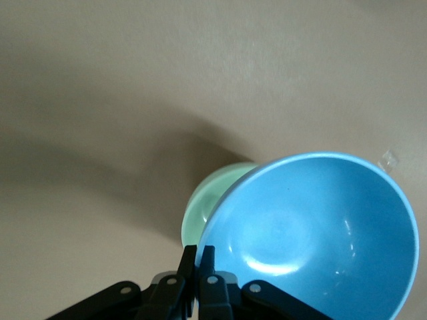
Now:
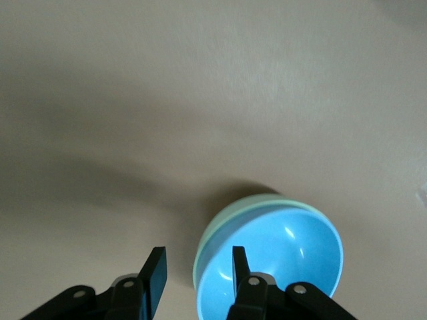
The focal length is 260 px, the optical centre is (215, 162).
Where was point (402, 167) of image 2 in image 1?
[366, 137]
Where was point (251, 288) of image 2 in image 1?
on the gripper
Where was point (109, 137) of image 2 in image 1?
[99, 112]
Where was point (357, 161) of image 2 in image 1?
[326, 132]
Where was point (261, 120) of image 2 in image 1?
[239, 95]
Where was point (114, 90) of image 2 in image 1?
[103, 68]
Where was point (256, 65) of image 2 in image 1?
[233, 44]
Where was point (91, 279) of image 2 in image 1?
[87, 246]
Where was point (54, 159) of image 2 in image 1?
[48, 134]
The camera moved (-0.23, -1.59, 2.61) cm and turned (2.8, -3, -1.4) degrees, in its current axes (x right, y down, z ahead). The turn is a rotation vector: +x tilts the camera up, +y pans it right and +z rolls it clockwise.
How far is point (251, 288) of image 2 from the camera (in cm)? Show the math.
Match in image 1: it moves with the camera, so can't triangulate
Depth by eye ≈ 11.1 cm
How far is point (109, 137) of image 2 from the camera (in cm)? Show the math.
Match in image 1: (99, 112)
Lens distortion: small
With the camera's turn undone = (99, 112) rotated by (-2.8, 3, 1.4) degrees = (117, 123)
Parallax in y = 123 - 137 = -14 px
Pixels from centre = 123 - 162 = -39 px
Depth = (focal length × move down - pixels from centre × move ahead) / parallax = (260 × (-1.59) - (-39) × 2.61) / (-14) = (-413.4 - (-101.79)) / (-14) = -311.61 / (-14) = 22.3 cm
